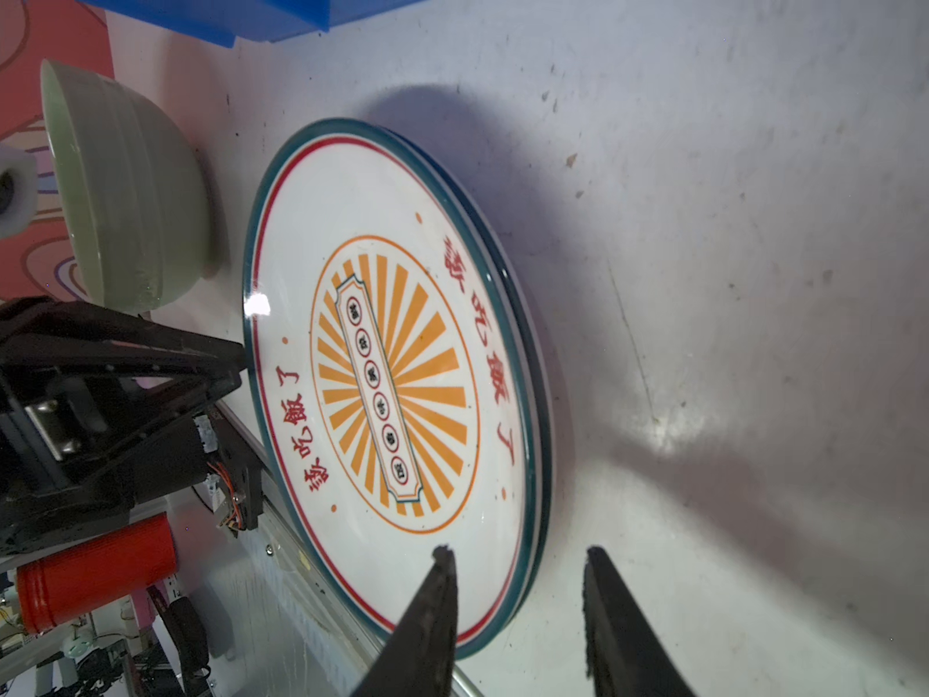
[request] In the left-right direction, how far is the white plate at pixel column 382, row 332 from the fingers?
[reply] Left by 2.2 in.
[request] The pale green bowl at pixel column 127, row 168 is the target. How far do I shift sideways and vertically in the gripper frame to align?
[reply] Left by 9.4 in, up by 2.8 in.
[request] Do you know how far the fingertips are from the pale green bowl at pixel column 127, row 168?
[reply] ~12.6 in.
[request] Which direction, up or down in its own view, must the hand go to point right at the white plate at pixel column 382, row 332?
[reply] Up.
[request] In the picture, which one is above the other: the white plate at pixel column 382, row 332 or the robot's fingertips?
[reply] The white plate at pixel column 382, row 332.
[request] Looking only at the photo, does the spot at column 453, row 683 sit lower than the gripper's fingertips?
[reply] Yes.
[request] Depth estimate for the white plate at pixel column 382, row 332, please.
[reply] ~6.5 in.
